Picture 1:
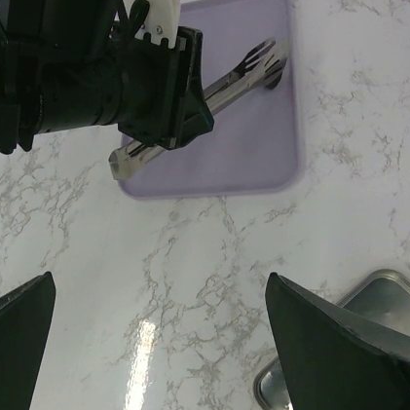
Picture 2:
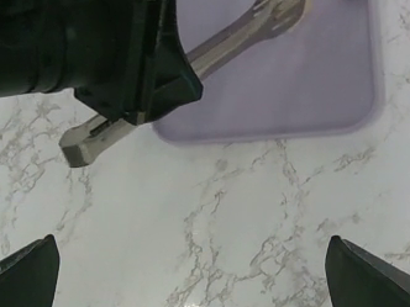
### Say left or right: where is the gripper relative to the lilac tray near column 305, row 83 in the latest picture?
left

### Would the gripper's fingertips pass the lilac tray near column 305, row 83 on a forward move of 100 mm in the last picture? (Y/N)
N

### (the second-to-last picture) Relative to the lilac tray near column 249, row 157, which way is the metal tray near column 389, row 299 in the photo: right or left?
right

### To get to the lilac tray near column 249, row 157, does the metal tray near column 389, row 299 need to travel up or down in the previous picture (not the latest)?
up

